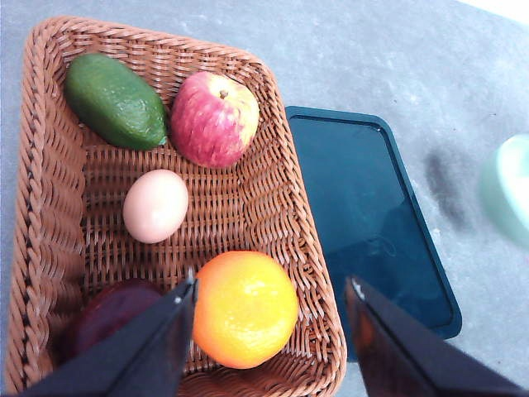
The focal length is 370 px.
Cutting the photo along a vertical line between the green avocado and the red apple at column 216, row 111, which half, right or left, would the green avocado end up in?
left
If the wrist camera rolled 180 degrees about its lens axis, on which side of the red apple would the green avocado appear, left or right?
right
